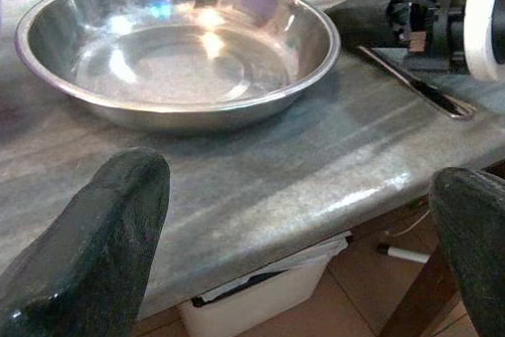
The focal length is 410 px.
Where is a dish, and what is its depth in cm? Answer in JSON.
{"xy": [173, 48], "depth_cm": 24.3}
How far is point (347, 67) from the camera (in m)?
0.252
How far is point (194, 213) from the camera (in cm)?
15.9
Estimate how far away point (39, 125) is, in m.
0.185
